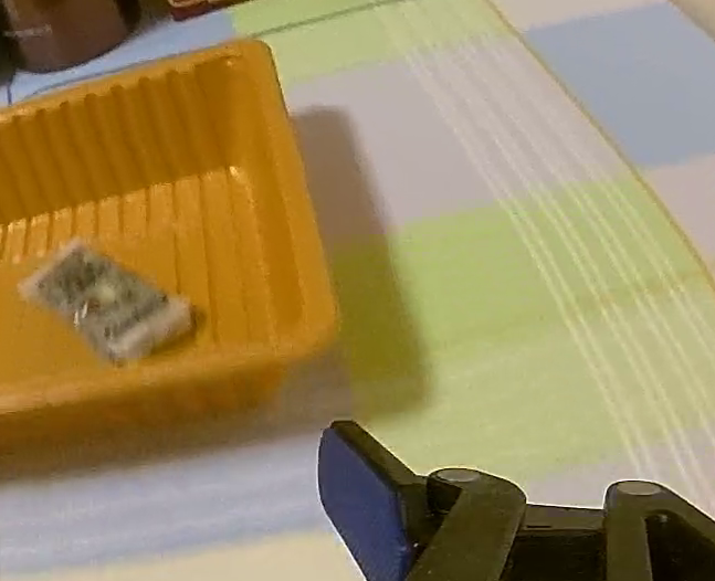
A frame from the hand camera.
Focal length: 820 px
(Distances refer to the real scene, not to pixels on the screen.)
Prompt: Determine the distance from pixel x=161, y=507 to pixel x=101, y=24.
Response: 37.7 cm

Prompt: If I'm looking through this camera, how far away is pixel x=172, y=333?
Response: 36.6 cm

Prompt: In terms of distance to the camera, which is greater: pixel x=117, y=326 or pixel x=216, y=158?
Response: Pixel x=216, y=158

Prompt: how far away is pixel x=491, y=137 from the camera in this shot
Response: 44.8 cm

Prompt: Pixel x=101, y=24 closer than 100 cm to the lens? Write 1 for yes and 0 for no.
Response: 1

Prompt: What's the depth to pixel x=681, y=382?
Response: 33.2 cm

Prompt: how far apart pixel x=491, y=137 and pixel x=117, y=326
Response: 22.6 cm

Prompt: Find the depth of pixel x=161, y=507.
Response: 32.2 cm

